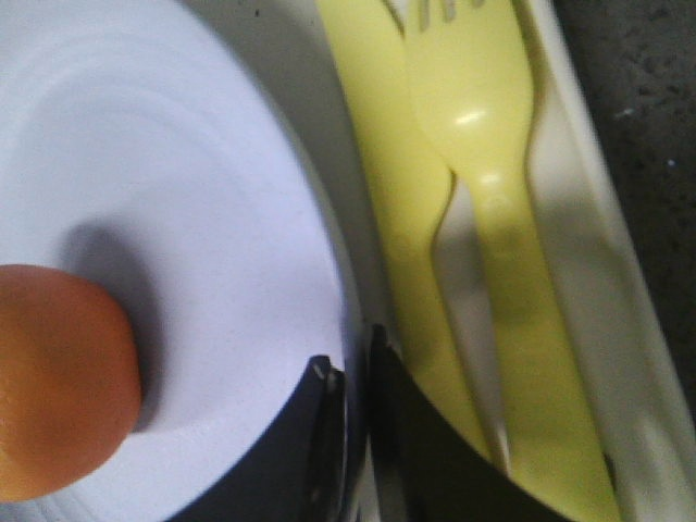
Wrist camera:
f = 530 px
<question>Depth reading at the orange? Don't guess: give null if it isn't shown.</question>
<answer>Around 14.4 centimeters.</answer>
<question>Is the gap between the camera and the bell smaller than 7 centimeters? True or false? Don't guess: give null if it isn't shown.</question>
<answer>null</answer>
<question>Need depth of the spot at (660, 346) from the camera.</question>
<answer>About 9.6 centimeters.</answer>
